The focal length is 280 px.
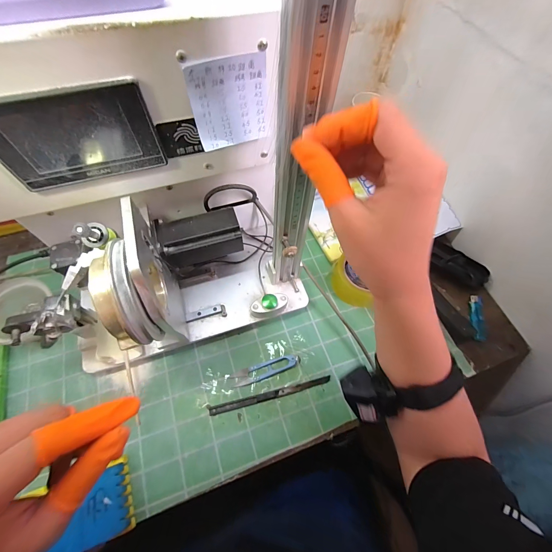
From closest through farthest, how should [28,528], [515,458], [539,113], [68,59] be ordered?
[28,528] → [68,59] → [539,113] → [515,458]

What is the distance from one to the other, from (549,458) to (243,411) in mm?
449

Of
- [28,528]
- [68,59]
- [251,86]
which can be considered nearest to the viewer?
[28,528]

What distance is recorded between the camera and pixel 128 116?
25.0cm

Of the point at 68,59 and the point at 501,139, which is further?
the point at 501,139

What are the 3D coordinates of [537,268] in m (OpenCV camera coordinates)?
(0.395, -0.012, 0.423)

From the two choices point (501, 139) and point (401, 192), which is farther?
point (501, 139)

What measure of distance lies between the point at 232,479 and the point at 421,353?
297mm

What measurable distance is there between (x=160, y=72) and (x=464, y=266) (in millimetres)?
535

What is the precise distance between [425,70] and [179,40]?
46.1cm

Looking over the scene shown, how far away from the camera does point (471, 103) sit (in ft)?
1.400

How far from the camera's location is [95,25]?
0.652 ft

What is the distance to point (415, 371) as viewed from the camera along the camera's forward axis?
0.244 meters

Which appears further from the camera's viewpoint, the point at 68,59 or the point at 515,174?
the point at 515,174

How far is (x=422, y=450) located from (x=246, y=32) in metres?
0.419

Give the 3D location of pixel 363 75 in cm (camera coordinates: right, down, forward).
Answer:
(18.2, -41.5, 58.0)

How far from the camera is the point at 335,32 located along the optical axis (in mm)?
174

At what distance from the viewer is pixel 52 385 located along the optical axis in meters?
0.406

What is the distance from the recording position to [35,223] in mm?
371

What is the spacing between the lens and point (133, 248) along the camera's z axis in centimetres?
27.2

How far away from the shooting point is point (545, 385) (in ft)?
1.360

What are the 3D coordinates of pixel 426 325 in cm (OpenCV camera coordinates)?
(12.2, 4.1, 22.7)

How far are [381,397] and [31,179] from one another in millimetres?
397
